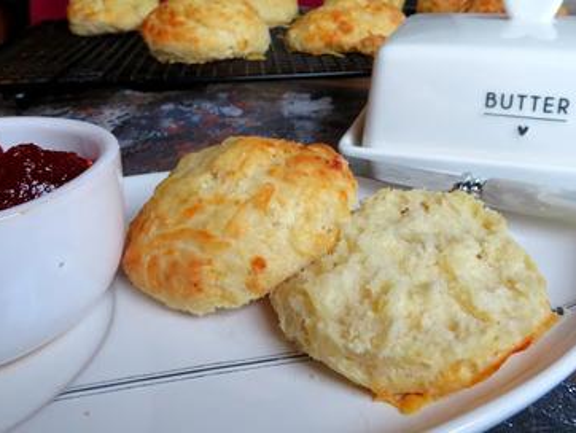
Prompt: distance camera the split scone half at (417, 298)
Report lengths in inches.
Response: Roughly 9.5 inches

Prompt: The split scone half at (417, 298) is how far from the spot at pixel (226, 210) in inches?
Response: Roughly 2.2 inches

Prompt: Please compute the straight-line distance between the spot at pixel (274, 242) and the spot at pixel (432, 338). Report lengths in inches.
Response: Roughly 2.0 inches

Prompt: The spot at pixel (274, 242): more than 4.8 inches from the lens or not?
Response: Yes

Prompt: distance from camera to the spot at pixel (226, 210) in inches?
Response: Roughly 10.3 inches

